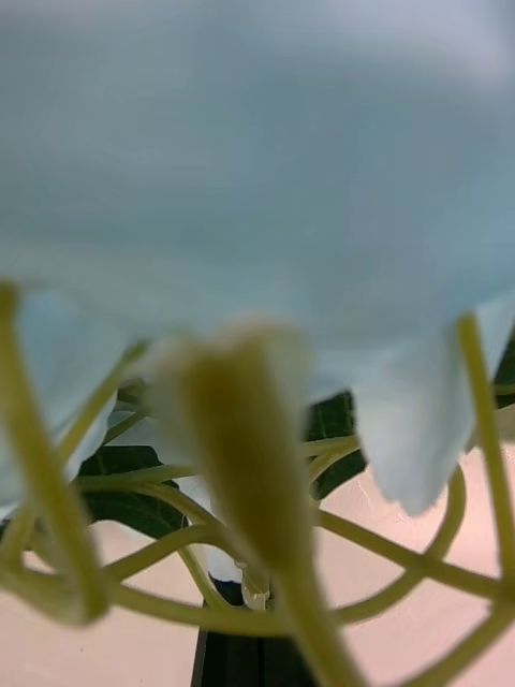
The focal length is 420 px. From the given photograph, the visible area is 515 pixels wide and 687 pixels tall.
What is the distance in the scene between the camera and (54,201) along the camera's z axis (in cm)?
8.6

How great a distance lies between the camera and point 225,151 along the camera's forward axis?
0.084 metres

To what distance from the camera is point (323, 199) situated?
86 mm

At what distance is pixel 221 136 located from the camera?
84mm

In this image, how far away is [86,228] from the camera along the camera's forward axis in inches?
3.42
